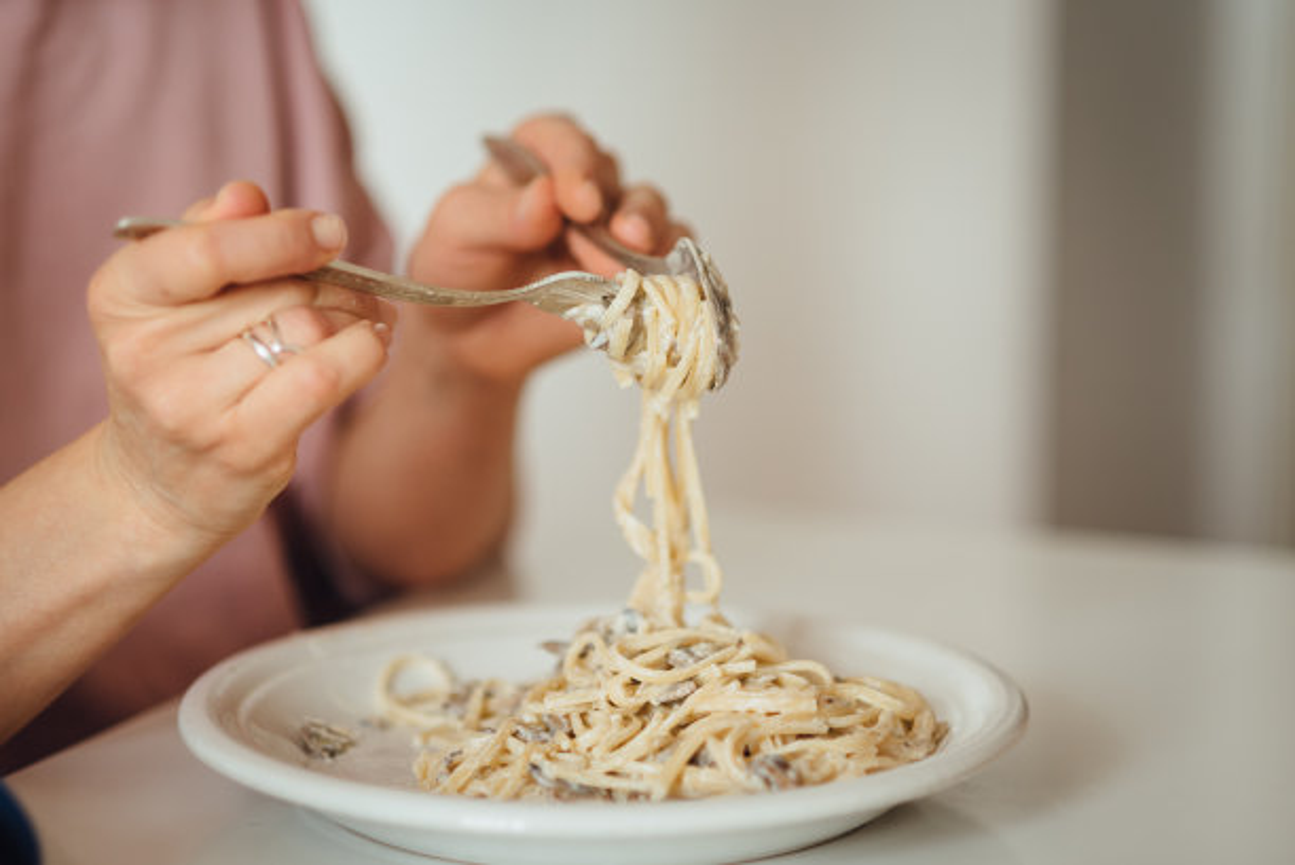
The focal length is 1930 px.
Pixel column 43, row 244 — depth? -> 93.0 cm
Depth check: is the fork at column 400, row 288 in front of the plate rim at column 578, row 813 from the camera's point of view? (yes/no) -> no
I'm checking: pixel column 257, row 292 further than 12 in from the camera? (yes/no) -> yes
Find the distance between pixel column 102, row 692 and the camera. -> 90.3 cm
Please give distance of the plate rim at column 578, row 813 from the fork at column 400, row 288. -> 19.7 cm
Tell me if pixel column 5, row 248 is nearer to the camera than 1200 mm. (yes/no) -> yes
